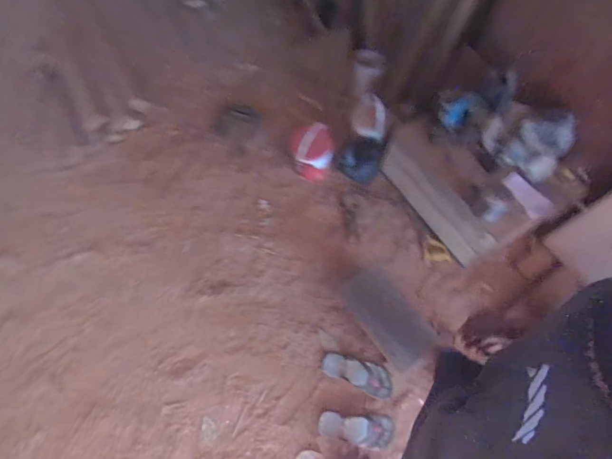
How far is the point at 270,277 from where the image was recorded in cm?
137.0

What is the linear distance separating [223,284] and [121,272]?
1.322 ft

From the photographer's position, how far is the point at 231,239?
4.603 feet

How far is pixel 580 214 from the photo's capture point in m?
1.26

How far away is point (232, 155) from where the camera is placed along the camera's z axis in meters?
1.54

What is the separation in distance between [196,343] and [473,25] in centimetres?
142.1

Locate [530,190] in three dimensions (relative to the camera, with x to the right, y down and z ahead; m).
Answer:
(0.809, -0.139, 1.202)

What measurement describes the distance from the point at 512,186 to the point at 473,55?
1.620 feet

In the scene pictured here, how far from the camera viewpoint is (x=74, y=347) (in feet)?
4.00

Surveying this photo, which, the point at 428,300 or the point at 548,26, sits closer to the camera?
the point at 548,26

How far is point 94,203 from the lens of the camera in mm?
1398

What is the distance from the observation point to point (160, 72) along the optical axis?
152.9 cm

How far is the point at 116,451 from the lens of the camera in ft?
3.62

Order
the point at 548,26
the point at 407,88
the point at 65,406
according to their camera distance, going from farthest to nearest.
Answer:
the point at 407,88 → the point at 65,406 → the point at 548,26

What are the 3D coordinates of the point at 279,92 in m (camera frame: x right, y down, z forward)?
(-0.135, -0.701, 1.715)

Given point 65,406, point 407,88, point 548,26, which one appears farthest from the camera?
point 407,88

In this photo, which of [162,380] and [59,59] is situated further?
[59,59]

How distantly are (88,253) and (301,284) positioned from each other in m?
0.85

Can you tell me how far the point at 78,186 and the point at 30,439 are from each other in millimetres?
924

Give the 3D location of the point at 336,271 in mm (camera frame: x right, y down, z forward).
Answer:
(127, 177, 1408)

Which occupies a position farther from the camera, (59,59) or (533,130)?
(59,59)

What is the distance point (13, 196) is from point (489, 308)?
79.25 inches

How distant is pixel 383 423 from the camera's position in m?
1.14
